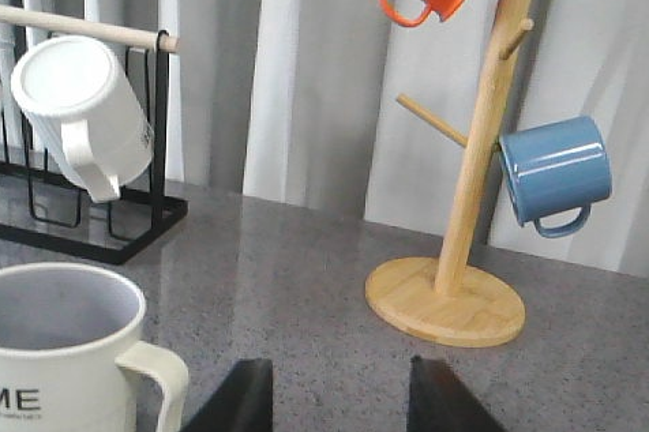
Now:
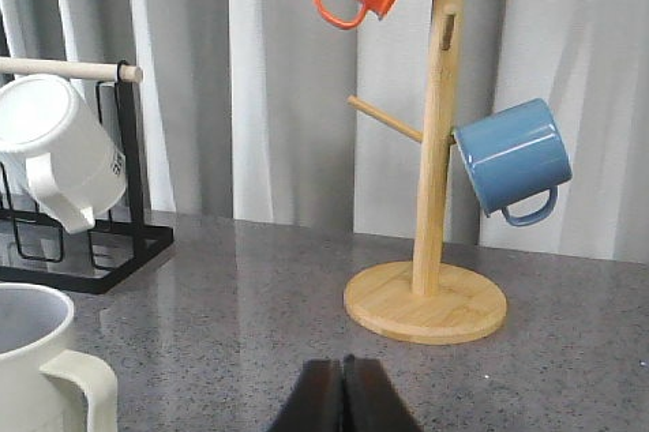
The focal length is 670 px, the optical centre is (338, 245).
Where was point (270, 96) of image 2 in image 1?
[298, 76]
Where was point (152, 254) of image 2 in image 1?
[167, 226]
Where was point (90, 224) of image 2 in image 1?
[116, 193]
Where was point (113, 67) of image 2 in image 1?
[152, 35]
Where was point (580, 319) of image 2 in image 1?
[593, 331]
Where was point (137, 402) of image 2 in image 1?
hidden
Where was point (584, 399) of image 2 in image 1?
[606, 415]
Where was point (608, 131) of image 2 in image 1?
[631, 147]
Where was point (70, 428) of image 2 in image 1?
[130, 417]
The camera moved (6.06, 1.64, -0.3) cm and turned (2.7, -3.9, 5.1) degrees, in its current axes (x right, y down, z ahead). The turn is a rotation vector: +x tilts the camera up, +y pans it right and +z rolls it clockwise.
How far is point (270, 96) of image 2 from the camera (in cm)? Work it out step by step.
In image 1: (298, 76)
Lens distortion: small
With the camera's turn undone = (298, 76) rotated by (-2.7, 3.9, -5.1) degrees = (331, 112)
Parallax in x = 331 - 270 = 61 px
Pixels from centre = 331 - 338 = -7 px
Depth = (focal length · move right - pixels from centre · move ahead) / parallax = (670 · 6.06 - (-7) · (-0.3)) / 61 = (4060.2 - 2.1) / 61 = 4058.1 / 61 = 66.5 cm
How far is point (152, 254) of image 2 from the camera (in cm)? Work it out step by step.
In image 1: (167, 226)
Lens distortion: small
With the camera's turn undone = (167, 226) rotated by (-2.7, 3.9, -5.1) degrees = (215, 271)
Parallax in x = 215 - 152 = 63 px
Pixels from centre = 215 - 338 = -123 px
Depth = (focal length · move right - pixels from centre · move ahead) / parallax = (670 · 6.06 - (-123) · (-0.3)) / 63 = (4060.2 - 36.9) / 63 = 4023.3 / 63 = 63.9 cm
